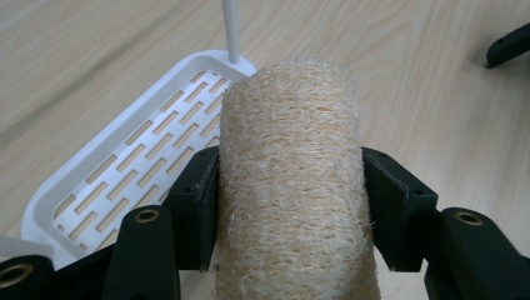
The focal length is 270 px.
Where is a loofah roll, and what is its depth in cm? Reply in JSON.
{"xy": [295, 246], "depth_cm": 5.6}
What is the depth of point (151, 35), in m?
0.223
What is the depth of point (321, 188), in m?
0.060
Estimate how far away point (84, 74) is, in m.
0.203
